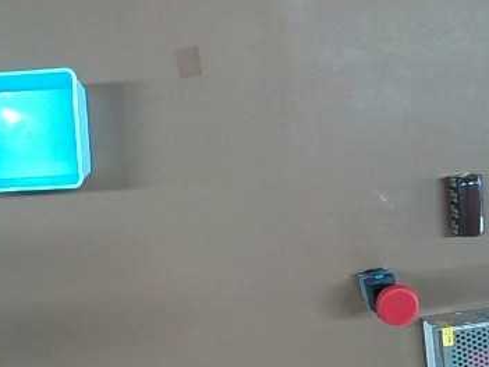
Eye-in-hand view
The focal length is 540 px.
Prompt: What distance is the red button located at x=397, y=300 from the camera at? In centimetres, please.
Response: 49.2 centimetres or so.

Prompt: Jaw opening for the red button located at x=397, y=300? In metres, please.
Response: Around 0.039 metres, I'd say.

